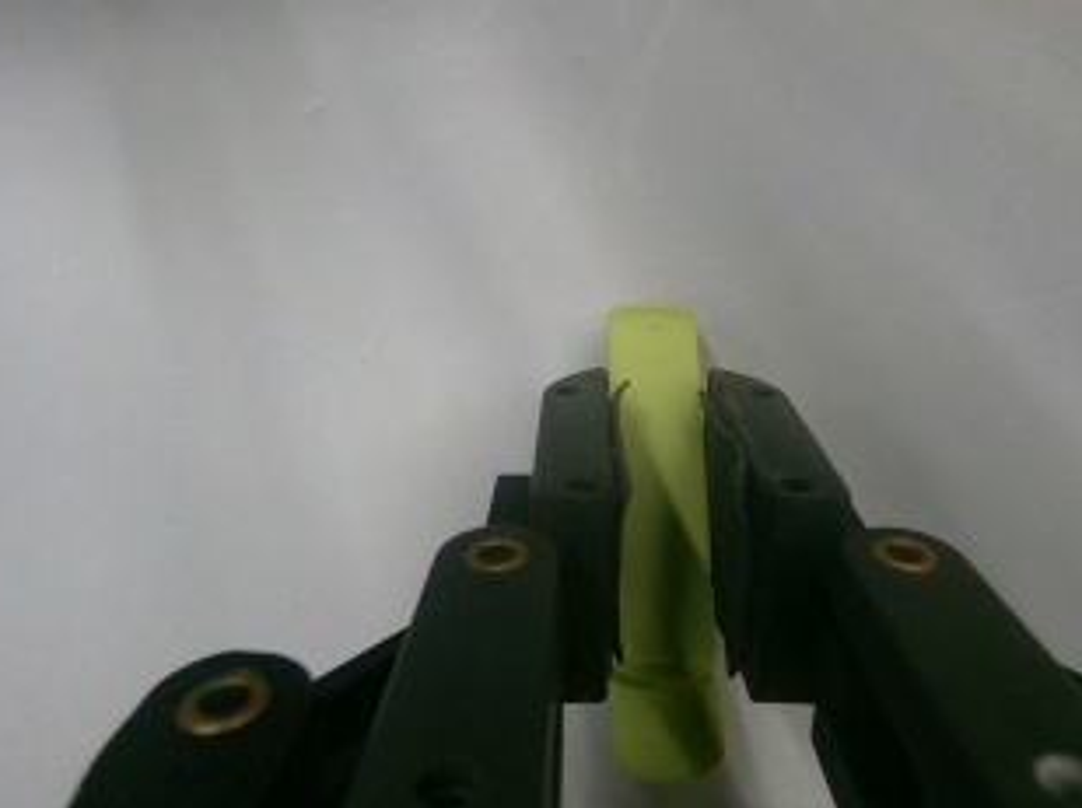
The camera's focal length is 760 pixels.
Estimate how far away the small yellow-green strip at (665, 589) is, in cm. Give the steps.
Physical span ≈ 5.7 cm
Edges: (663, 309), (667, 781)
Span in the image = √((667 - 663)² + (781 - 309)²) = 472 px
Depth = focal length × physical span / span in the image = 760 × 5.7 / 472 = 9.2 cm
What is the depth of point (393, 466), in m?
0.11
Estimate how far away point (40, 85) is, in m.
0.15
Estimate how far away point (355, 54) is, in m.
0.15
